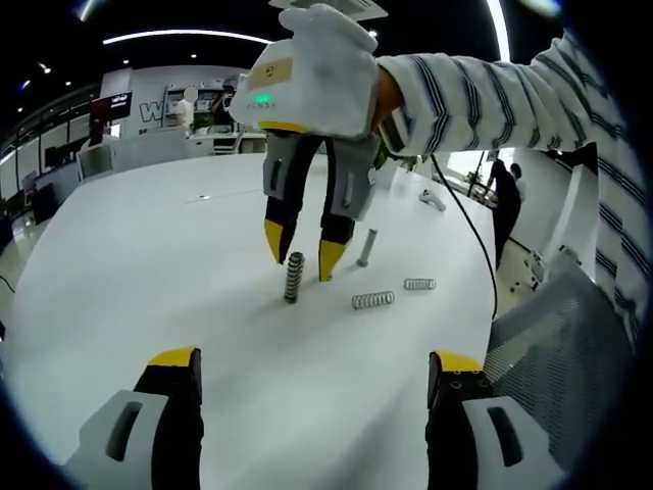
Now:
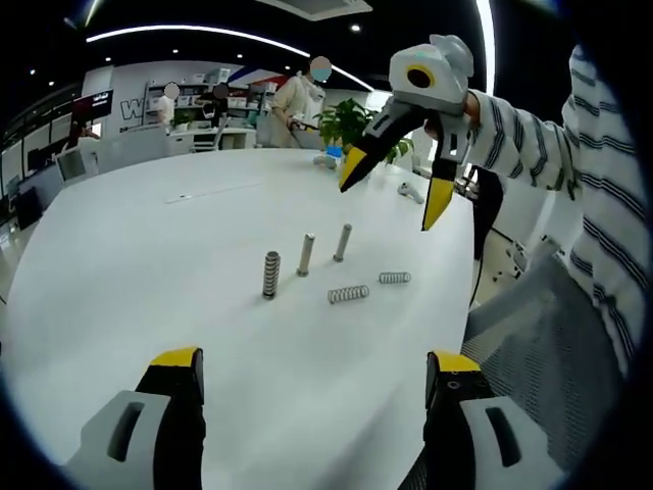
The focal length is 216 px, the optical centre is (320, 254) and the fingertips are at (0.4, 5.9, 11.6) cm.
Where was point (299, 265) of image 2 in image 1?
[318, 270]
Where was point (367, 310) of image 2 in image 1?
[391, 316]
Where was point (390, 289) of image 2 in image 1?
[415, 295]
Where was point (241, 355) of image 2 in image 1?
[255, 360]
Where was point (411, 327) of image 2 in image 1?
[433, 333]
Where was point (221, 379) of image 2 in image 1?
[228, 380]
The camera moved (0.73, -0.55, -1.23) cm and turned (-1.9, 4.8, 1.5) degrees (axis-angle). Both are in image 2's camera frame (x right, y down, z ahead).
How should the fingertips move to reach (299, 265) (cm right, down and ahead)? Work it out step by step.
Match in image 1: (318, 270)
Lens distortion: small
Corrected for the turn = (318, 270) rotated by (1.9, -4.8, -1.5) degrees = (300, 263)
Disparity in y = 263 - 265 = -2 px, too small to triangulate
Depth by eye ≈ 28.0 cm
Right of the camera = (x - centre x) * depth / focal length = (299 - 320) * 28.0 / 216 = -2.7 cm
Down from the camera = (y - centre y) * depth / focal length = (265 - 254) * 28.0 / 216 = 1.4 cm
Offset = (right, down, depth) - fingertips = (-2.7, 1.4, 28.0) - (0.4, 5.9, 11.6) = (-3.1, -4.5, 16.4) cm
Between the fingers? no
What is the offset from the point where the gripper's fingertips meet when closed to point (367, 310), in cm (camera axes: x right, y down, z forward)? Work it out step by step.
Match in image 1: (391, 316)
Lens distortion: small
Corrected for the turn = (391, 316) rotated by (1.9, -4.8, -1.5) degrees = (372, 305)
Disparity in x = 372 - 367 = 5 px, too small to triangulate
Depth by eye ≈ 25.4 cm
Right of the camera ≈ 5.7 cm
Down from the camera ≈ 6.8 cm
Offset = (right, down, depth) - fingertips = (5.7, 6.8, 25.4) - (0.4, 5.9, 11.6) = (5.3, 0.9, 13.8) cm
Between the fingers? no
